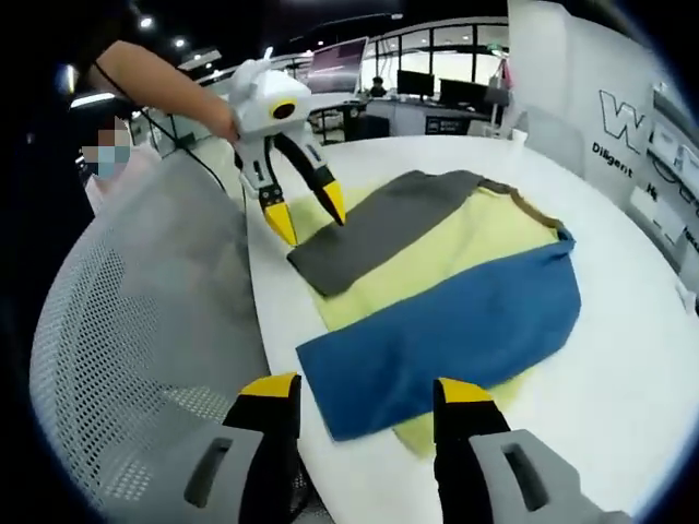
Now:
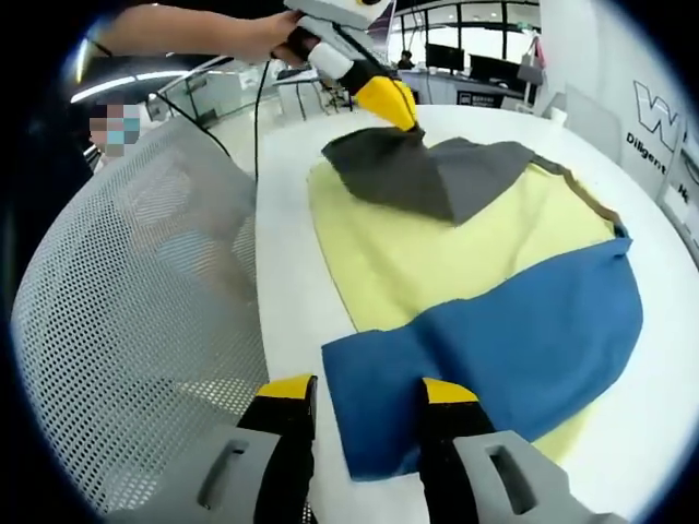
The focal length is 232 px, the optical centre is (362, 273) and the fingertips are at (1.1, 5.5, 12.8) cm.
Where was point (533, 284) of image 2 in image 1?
[466, 284]
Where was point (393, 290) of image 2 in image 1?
[355, 297]
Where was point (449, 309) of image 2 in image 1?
[396, 307]
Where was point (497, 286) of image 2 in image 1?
[433, 287]
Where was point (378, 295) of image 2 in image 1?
[344, 300]
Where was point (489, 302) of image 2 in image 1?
[427, 300]
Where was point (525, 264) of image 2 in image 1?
[460, 269]
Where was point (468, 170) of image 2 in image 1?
[419, 199]
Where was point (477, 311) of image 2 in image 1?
[418, 307]
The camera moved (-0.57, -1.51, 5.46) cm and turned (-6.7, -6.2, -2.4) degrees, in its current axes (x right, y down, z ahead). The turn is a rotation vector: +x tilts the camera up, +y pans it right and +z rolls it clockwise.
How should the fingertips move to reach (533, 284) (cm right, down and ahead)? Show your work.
Same point in image 1: (466, 284)
Lens distortion: too large to triangulate
Depth ≈ 13.5 cm
Right of the camera ≈ 12.5 cm
Down from the camera ≈ 0.8 cm
Offset = (right, down, depth) - fingertips = (12.5, 0.8, 13.5) - (1.1, 5.5, 12.8) = (11.4, -4.7, 0.7) cm
Between the fingers? no
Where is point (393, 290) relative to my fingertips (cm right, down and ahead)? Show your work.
Same point in image 1: (355, 297)
Lens distortion: small
With the camera's turn undone = (355, 297) rotated by (6.7, 6.2, 2.4) degrees = (380, 270)
Disparity in y = 270 - 290 = -20 px
Pixels from centre = 270 - 273 = -3 px
Depth = (focal length · move down - pixels from centre · move ahead) / disparity = (232 · (-1.51) - (-3) · 5.46) / (-20) = (-350.32 - (-16.38)) / (-20) = -333.94 / (-20) = 16.7 cm
Right of the camera = (x - centre x) · depth / focal length = (393 - 362) · 16.7 / 232 = 2.2 cm
Down from the camera = (y - centre y) · depth / focal length = (290 - 273) · 16.7 / 232 = 1.2 cm
Offset = (right, down, depth) - fingertips = (2.2, 1.2, 16.7) - (1.1, 5.5, 12.8) = (1.1, -4.3, 3.9) cm
Between the fingers? no
